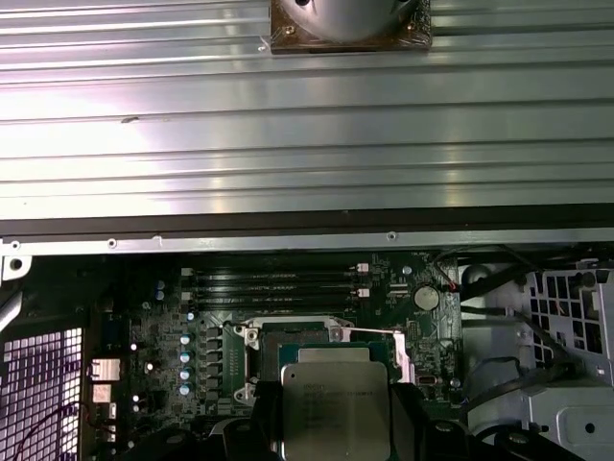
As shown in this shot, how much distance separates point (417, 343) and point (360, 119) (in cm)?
21.5

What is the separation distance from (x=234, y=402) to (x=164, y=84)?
1.033 feet

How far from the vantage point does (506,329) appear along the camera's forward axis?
1.094ft

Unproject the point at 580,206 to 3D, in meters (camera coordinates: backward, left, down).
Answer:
(-0.182, -0.133, -0.014)

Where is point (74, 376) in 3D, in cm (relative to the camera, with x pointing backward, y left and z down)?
(-28.5, 17.5, 10.6)

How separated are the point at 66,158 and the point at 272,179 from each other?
21.3 centimetres

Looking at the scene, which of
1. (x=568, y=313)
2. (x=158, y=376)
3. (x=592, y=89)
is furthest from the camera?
(x=592, y=89)

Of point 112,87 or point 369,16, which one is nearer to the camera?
point 369,16

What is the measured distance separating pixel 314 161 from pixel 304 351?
0.247 m

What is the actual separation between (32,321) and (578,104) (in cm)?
48.6

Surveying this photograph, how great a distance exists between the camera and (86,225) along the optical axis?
188mm

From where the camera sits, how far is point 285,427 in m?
0.148

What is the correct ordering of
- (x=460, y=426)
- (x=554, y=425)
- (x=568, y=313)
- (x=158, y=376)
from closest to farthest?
(x=460, y=426) < (x=554, y=425) < (x=568, y=313) < (x=158, y=376)

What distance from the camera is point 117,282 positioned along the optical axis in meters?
0.334

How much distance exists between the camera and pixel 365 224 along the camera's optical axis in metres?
0.184

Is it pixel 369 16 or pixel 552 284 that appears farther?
pixel 369 16

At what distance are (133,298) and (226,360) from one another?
0.099m

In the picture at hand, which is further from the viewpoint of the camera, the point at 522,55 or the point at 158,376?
the point at 522,55

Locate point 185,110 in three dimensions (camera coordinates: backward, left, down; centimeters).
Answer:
(-38.2, 12.1, -12.6)

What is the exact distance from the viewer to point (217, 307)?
32.9 cm

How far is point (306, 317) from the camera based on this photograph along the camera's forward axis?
1.065ft

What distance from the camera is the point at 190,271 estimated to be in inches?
12.52

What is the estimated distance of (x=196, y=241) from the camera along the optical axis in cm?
18.6
